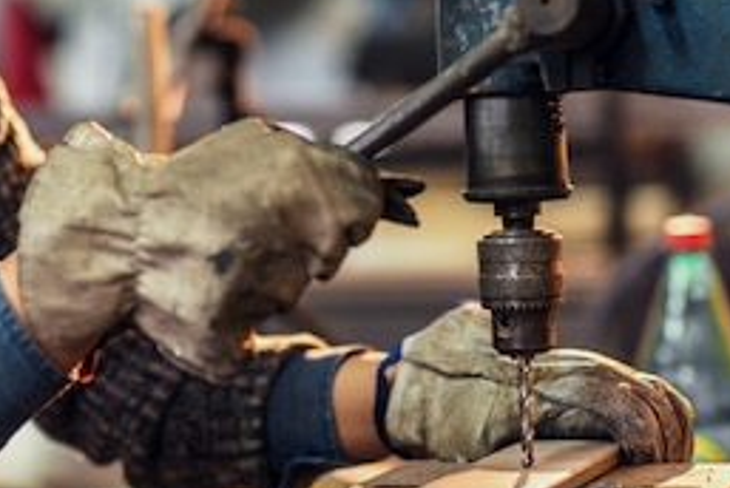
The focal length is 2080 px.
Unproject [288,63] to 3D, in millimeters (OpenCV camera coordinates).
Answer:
(-300, -707, 8127)

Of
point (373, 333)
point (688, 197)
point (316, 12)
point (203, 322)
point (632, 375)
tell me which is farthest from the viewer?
point (316, 12)

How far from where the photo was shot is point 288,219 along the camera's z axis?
3.36ft

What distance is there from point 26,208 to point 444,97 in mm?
219

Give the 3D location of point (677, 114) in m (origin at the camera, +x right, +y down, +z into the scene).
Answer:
(0.62, -0.26, 4.17)

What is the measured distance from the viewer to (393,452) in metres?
1.43

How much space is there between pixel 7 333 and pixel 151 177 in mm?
111

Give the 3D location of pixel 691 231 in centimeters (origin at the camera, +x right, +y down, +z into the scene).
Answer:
(32, -1, 210)

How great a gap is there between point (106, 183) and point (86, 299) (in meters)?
0.06

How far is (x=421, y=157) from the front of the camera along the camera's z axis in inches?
225

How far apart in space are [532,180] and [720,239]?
1860mm

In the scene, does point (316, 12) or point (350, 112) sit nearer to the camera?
point (350, 112)

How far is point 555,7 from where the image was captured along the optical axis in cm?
97

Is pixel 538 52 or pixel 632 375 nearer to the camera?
pixel 538 52

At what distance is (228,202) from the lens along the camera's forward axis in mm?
1011

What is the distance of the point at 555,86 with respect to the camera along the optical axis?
3.35 ft

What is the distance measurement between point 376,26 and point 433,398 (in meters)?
5.96

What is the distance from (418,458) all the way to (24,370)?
403mm

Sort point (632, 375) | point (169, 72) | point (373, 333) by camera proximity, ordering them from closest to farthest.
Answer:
1. point (632, 375)
2. point (169, 72)
3. point (373, 333)

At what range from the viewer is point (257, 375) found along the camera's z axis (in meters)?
1.48

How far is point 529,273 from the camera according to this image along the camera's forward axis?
107 centimetres

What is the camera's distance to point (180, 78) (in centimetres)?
235

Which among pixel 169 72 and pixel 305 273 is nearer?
pixel 305 273
